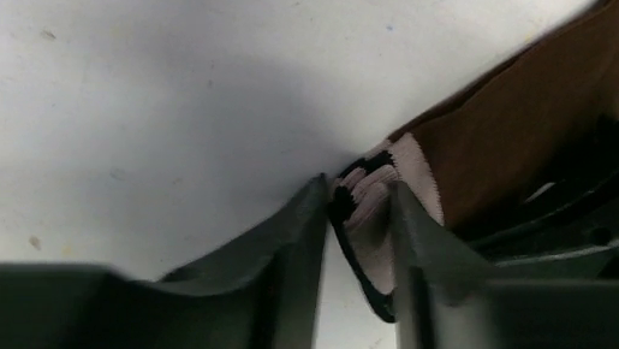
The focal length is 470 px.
How far is the brown sock displaced sideways from the gripper fingers?
a: right by 44 mm b: left by 44 mm
a
From the tips of the fingers, how far forward along the approach axis is the brown sock?
a: 30 mm b: 3 mm c: 7 mm d: 14 mm
a
